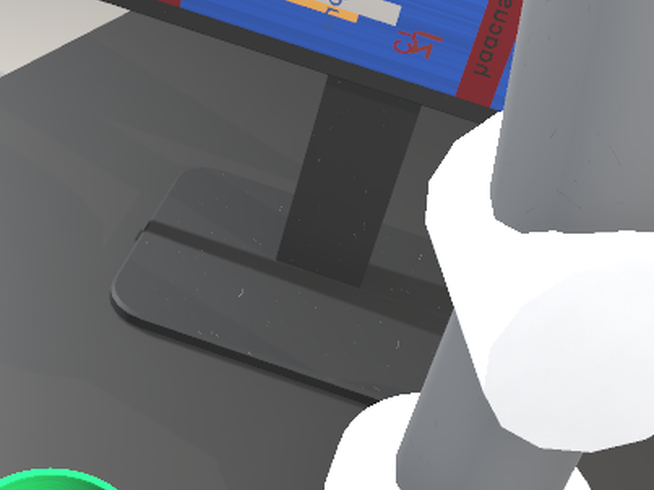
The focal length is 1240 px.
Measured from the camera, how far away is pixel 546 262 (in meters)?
0.477

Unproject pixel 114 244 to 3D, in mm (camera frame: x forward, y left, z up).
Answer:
(757, 130, 0)

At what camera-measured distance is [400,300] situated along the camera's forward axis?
30.18 inches

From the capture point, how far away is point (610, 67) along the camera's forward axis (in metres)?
0.437

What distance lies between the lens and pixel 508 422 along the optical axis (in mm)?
510

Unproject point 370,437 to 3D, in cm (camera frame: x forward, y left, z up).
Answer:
(62.8, -2.2, -9.7)

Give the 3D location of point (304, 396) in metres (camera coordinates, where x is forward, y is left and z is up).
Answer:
(0.691, 0.013, -0.084)

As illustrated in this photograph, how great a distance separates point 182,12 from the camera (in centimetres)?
67.8

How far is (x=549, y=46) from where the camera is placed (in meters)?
0.450

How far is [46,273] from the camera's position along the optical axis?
720 millimetres

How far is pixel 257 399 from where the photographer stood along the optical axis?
26.77 inches

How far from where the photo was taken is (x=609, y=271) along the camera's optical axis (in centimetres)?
46.7
